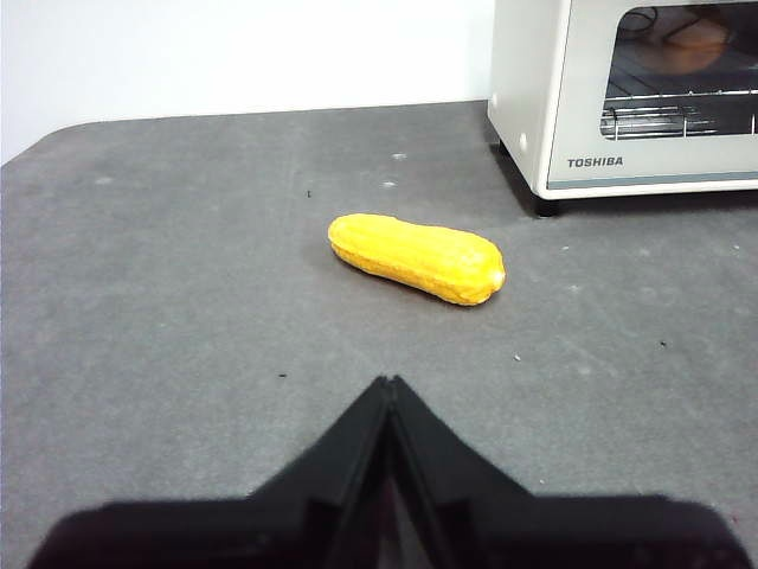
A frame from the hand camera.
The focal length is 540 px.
From the lens, the small ridged yellow-orange vegetable is about 327 mm away.
Side to side, the width of the small ridged yellow-orange vegetable is about 40 mm.
